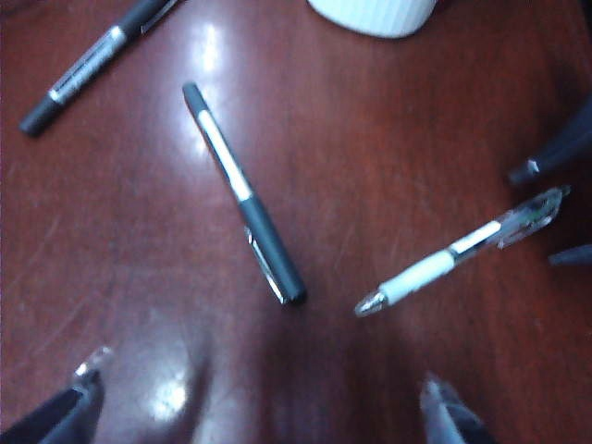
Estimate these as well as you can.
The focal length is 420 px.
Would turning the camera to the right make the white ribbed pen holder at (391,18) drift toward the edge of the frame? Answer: no
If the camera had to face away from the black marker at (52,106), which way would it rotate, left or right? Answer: right
